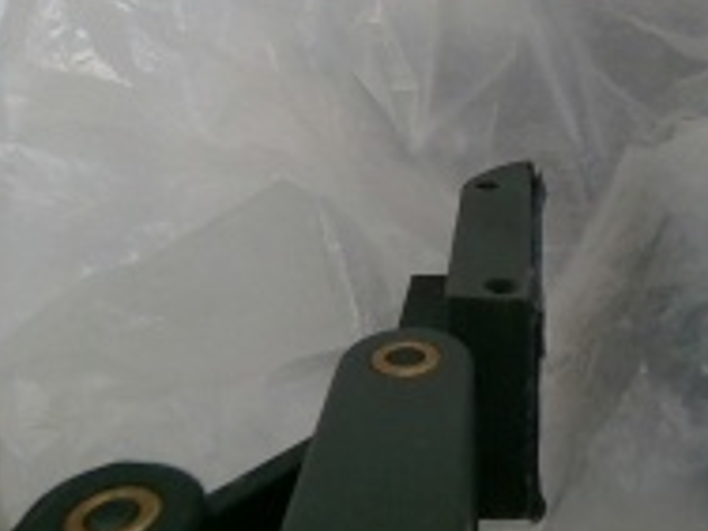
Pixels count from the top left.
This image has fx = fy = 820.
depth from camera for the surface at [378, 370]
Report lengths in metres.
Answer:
0.074
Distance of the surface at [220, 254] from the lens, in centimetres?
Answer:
15.7
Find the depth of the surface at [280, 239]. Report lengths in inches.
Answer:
6.3
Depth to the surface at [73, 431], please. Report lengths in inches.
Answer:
5.3
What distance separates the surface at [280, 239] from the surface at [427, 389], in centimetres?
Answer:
9.4
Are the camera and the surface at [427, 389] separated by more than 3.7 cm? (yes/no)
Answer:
yes
